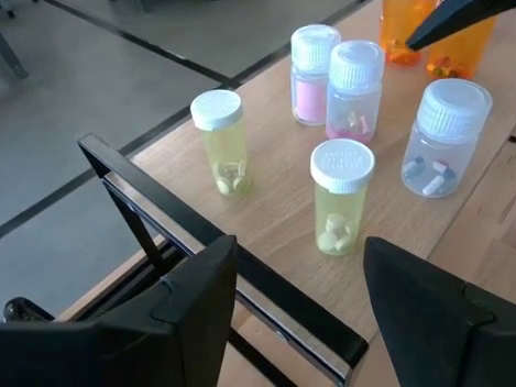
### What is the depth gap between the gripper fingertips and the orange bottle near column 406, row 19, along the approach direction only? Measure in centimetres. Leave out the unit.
21.3

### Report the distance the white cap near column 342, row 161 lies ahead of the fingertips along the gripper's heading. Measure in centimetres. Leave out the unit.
4.9

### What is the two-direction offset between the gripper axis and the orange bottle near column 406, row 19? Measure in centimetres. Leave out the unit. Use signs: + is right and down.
[9.3, -8.8]

